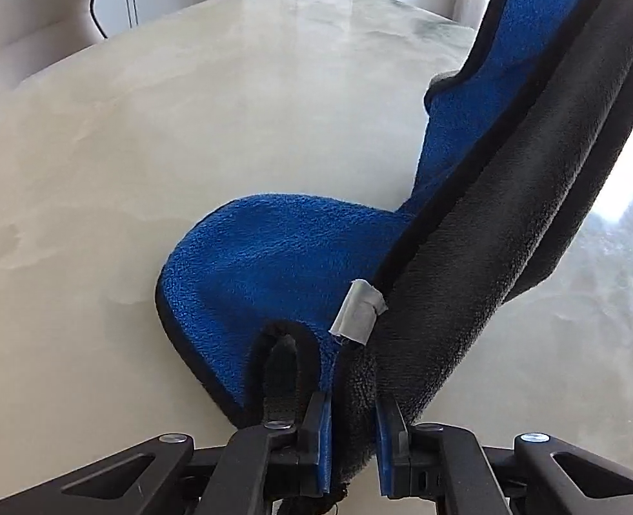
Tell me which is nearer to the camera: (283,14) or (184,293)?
(184,293)

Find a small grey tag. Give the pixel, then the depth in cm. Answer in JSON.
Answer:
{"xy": [361, 313], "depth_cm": 13.3}

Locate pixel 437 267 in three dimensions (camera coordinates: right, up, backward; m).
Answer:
(0.033, -0.002, -0.130)

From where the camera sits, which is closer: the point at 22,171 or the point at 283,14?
the point at 22,171

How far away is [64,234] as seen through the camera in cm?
31.0

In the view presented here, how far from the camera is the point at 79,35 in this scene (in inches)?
33.95

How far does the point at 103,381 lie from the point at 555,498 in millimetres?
237

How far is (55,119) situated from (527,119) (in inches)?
16.59

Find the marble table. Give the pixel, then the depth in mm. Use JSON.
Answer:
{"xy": [60, 243], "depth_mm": 304}

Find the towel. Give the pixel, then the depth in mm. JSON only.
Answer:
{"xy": [512, 218], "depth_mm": 126}

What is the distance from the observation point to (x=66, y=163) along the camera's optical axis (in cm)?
35.9

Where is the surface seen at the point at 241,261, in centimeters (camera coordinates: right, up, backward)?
(-4.1, -0.2, -26.6)

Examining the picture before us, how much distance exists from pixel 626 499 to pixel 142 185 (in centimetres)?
34.5

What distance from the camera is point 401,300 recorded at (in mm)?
133

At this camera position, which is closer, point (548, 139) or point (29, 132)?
point (548, 139)

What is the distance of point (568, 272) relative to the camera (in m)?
0.298

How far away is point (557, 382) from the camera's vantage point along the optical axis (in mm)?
246

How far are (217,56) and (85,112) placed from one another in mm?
146

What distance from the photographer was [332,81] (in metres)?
0.439

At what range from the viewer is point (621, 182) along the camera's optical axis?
369 mm
